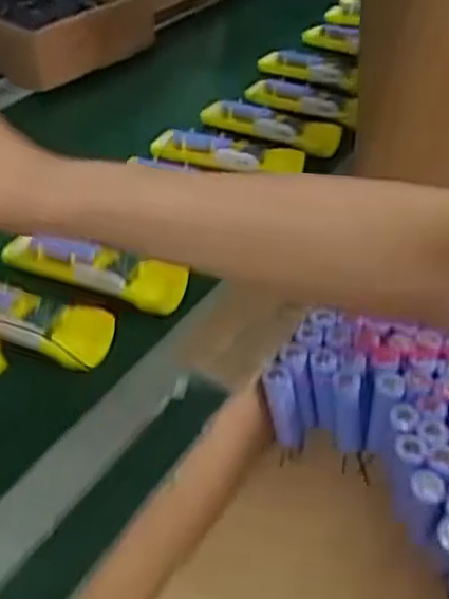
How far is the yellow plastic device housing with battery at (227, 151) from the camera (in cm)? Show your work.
Edge pixels: (151, 142), (304, 165)
Physical size ~ 15.7 cm
Size in the image = sqrt((304 - 151)**2 + (165 - 142)**2) = 155 px
Focal length ~ 760 px
Depth = focal length * physical size / size in the image = 760 * 15.7 / 155 = 77.0 cm
